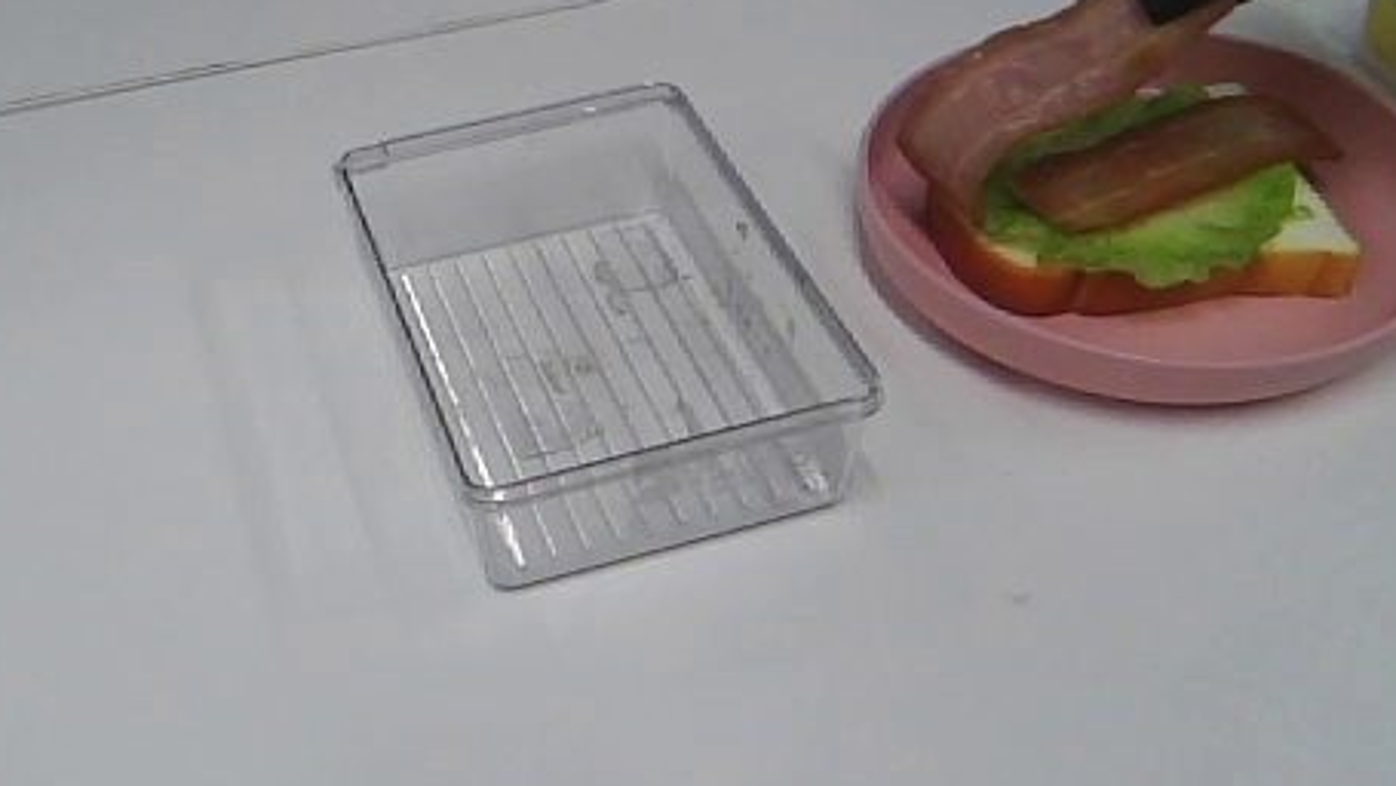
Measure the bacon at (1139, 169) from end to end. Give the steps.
True size ≈ 10.7 cm
Edges: (1025, 205), (1301, 119)
Size in pixels = √((1301 − 1025)² + (205 − 119)²) = 289 px
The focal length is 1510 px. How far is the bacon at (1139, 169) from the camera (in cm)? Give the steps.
Distance = focal length × true size ÷ size in pixels = 1510 × 10.7 ÷ 289 = 55.9 cm
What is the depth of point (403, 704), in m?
0.45
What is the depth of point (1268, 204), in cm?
54.0
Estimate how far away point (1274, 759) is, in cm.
42.3
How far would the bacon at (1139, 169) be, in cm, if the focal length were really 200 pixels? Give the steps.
Distance = focal length × true size ÷ size in pixels = 200 × 10.7 ÷ 289 = 7.4 cm
